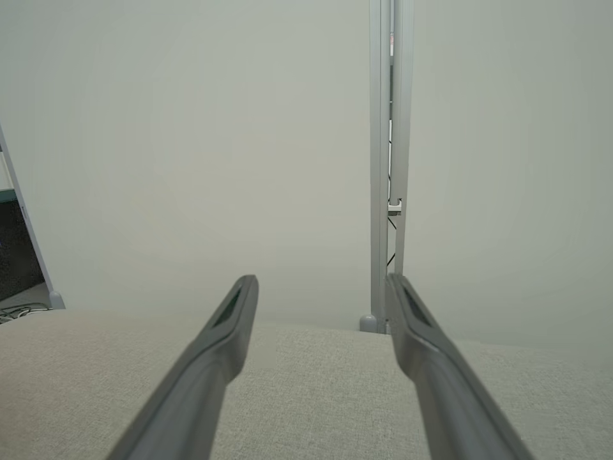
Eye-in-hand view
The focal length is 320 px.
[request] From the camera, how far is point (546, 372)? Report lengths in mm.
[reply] Somewhere near 314 millimeters.
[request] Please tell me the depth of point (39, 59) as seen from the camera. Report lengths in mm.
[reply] It's 784 millimeters away.
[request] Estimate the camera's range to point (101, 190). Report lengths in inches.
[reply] The depth is 32.8 inches.
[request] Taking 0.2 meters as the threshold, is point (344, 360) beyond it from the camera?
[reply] Yes.
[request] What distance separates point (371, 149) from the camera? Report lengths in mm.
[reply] Maybe 622 millimeters.
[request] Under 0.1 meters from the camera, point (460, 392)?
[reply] Yes.
